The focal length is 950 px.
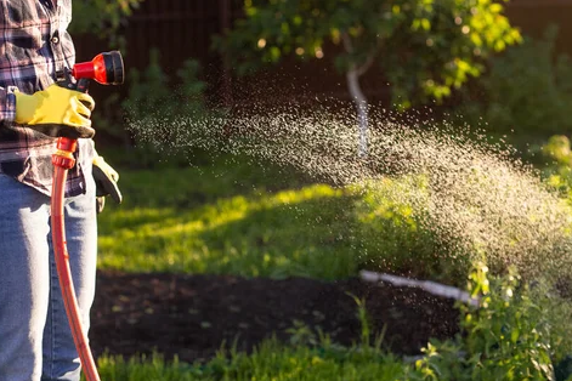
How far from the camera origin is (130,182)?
6414 millimetres

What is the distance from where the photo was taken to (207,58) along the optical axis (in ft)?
25.3

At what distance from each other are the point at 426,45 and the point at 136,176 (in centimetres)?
218

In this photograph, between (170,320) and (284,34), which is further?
(284,34)

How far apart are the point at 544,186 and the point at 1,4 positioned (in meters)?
2.38

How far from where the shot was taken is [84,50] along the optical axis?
716cm

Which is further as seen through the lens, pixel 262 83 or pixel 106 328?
pixel 262 83

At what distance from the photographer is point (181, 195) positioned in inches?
237

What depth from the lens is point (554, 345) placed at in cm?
270

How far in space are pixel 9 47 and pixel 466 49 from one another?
15.9ft

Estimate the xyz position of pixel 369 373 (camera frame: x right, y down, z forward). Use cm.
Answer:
(27, 59, 308)

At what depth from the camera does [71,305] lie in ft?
6.31

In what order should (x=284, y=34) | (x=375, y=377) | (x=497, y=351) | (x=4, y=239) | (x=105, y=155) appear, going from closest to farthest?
(x=4, y=239) < (x=497, y=351) < (x=375, y=377) < (x=284, y=34) < (x=105, y=155)

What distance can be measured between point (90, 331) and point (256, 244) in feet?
4.38

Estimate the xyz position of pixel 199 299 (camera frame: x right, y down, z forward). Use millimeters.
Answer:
(-358, 452, 3966)

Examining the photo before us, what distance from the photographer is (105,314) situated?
150 inches

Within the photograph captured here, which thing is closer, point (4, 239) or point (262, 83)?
point (4, 239)

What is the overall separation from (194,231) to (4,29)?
126 inches

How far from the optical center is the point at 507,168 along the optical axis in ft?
11.1

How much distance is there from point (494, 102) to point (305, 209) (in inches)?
126

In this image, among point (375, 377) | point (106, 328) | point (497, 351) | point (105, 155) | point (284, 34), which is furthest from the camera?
point (105, 155)

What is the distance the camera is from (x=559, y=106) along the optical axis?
806cm

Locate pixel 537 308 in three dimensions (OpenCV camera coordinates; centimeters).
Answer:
(67, 32, 254)
